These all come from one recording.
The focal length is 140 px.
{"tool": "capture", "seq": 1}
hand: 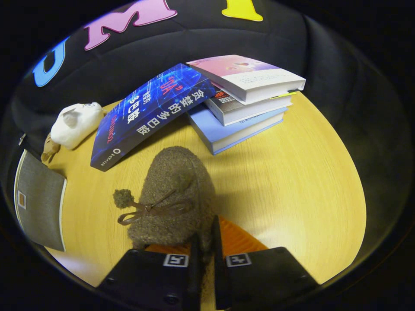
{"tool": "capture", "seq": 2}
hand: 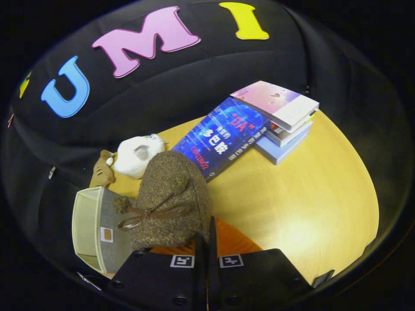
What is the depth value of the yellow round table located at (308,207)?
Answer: roughly 0.239 meters
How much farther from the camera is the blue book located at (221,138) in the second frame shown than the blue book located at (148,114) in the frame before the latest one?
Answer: 0.161 meters
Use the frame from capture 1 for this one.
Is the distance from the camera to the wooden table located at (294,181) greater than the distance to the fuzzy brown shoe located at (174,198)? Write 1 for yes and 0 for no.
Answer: 1
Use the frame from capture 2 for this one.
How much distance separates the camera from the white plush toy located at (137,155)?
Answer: roughly 0.394 meters
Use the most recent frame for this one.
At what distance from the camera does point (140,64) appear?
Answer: roughly 0.386 meters
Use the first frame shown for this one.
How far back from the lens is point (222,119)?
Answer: roughly 0.205 meters
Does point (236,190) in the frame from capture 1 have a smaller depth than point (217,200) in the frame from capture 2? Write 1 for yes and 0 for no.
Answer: 1
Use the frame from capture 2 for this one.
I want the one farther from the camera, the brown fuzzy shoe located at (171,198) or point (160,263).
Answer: the brown fuzzy shoe located at (171,198)
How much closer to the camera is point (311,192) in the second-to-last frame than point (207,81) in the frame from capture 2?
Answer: 0.351 meters
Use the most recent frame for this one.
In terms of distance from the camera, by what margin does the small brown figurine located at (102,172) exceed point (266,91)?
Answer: roughly 0.104 meters
